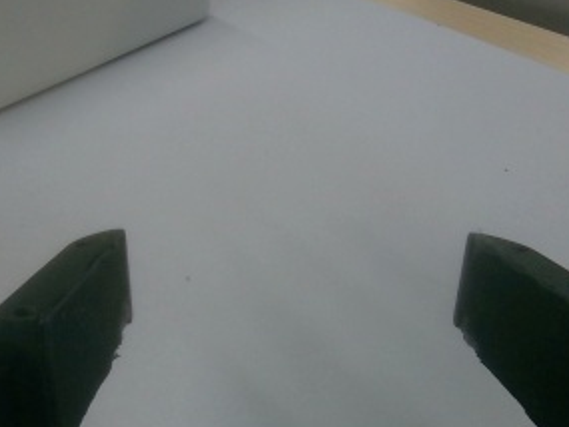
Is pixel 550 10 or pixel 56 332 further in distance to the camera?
pixel 550 10

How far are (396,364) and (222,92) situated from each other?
219 mm

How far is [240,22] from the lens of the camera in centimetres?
38.0

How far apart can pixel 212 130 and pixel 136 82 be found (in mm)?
87

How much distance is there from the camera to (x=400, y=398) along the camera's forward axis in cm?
17.9

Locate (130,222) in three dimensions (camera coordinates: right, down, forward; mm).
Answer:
(-87, 5, 240)

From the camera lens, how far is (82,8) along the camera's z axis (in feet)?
0.995

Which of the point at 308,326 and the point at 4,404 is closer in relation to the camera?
the point at 4,404

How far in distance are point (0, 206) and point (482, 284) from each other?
0.262 meters

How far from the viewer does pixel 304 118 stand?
29.4 centimetres

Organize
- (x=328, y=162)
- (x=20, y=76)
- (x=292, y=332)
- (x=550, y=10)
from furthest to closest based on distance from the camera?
(x=550, y=10) → (x=20, y=76) → (x=328, y=162) → (x=292, y=332)

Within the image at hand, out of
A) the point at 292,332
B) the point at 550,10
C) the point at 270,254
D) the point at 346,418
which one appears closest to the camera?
the point at 346,418

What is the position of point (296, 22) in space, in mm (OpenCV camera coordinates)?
(9, -164, 377)

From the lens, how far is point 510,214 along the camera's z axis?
238 mm

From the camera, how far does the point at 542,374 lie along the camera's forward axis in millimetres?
77

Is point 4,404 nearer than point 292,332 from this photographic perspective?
Yes

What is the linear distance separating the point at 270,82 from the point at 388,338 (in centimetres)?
20.5

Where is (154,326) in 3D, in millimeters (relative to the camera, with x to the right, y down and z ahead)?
(-61, 53, 200)

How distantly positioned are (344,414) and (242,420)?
0.041m

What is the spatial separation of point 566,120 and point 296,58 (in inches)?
7.35

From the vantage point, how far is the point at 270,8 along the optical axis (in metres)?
0.394

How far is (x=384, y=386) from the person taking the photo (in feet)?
0.597

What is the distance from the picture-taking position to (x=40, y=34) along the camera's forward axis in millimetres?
292
